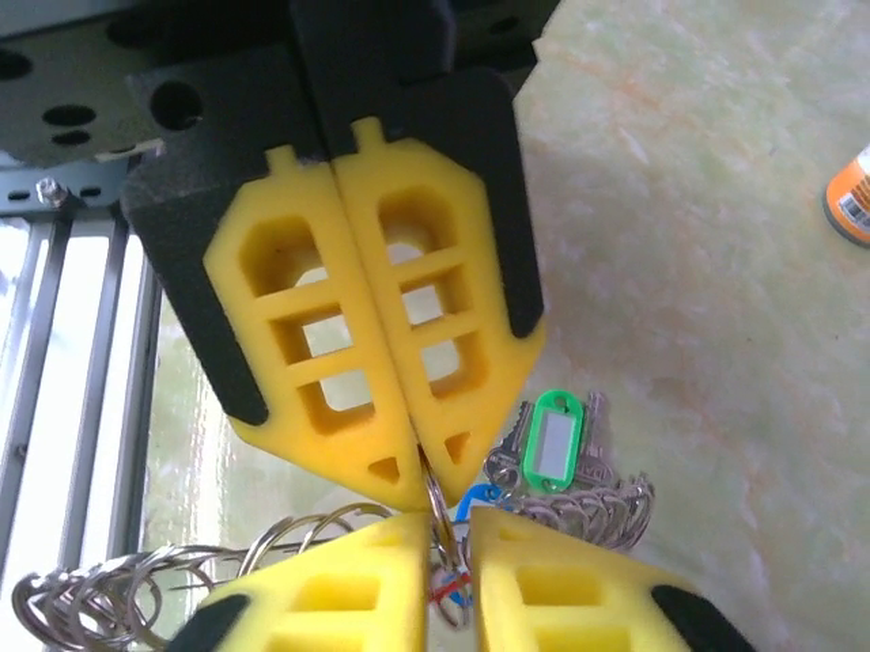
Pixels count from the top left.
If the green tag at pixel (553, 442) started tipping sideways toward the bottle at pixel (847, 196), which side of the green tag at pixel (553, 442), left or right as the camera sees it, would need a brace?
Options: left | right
right

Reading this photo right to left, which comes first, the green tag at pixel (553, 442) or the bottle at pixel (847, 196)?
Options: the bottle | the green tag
the bottle

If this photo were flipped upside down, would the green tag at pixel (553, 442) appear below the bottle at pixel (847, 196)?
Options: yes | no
no

